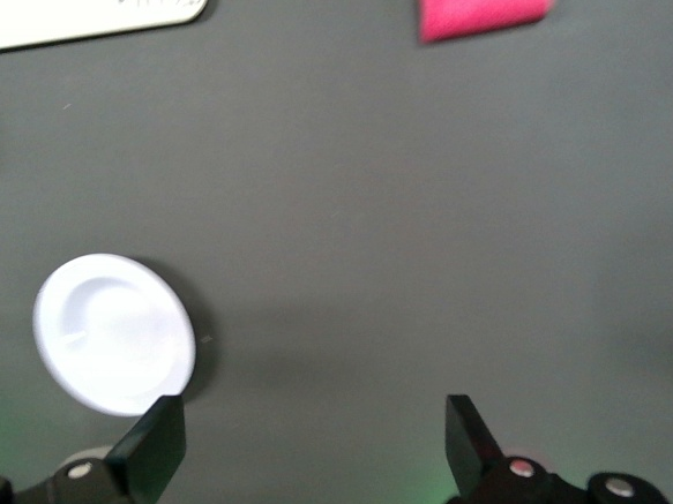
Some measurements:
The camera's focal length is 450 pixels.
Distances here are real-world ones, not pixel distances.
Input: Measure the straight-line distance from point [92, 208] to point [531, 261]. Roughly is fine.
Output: 0.54 meters
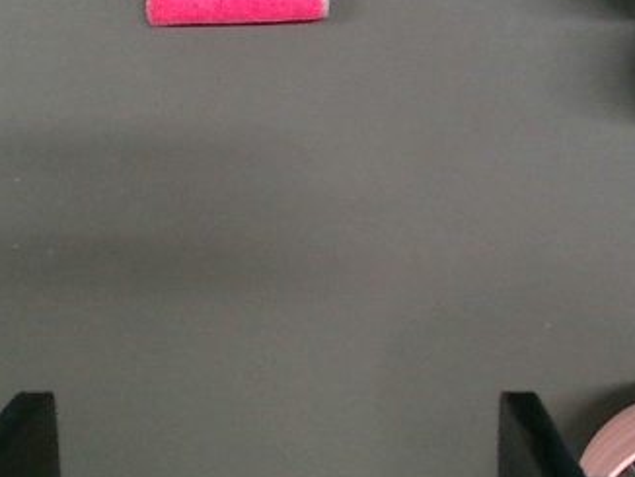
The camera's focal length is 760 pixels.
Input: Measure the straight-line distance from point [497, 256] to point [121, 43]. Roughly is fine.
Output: 0.31 meters
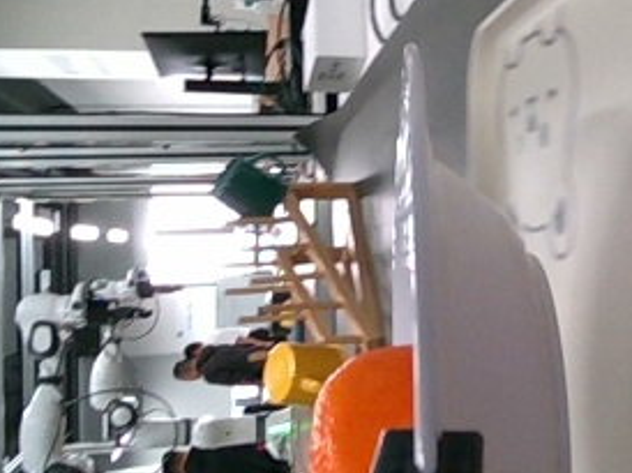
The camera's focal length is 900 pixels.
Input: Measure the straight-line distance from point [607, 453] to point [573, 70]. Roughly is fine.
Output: 0.14 meters
